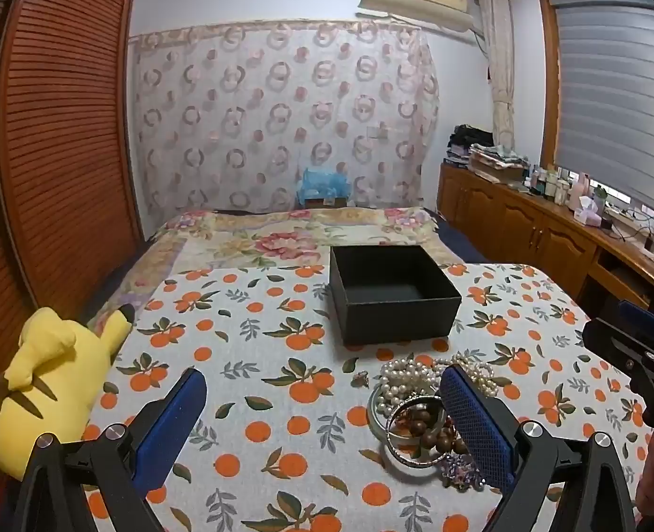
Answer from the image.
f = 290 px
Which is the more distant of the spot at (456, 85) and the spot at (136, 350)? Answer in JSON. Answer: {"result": "spot at (456, 85)"}
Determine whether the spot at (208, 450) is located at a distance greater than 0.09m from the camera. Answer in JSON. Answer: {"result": true}
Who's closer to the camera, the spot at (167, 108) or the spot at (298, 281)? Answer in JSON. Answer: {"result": "spot at (298, 281)"}
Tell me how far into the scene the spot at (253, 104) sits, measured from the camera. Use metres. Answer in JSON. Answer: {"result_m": 1.83}
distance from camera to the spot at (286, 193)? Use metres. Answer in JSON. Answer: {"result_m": 2.18}
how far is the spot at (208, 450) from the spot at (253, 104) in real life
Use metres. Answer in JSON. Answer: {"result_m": 2.15}
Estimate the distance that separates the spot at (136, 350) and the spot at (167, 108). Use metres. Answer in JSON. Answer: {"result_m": 2.12}
